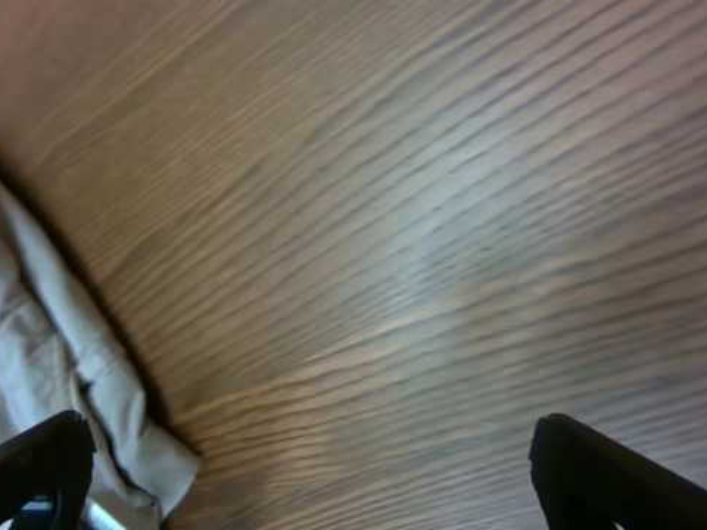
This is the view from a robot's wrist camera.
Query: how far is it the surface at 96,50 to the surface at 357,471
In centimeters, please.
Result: I get 33 cm.
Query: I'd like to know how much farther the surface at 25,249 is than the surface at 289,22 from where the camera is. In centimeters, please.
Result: About 6 cm.
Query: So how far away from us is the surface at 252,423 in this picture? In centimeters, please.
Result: Its depth is about 31 cm.
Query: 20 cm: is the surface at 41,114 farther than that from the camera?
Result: Yes
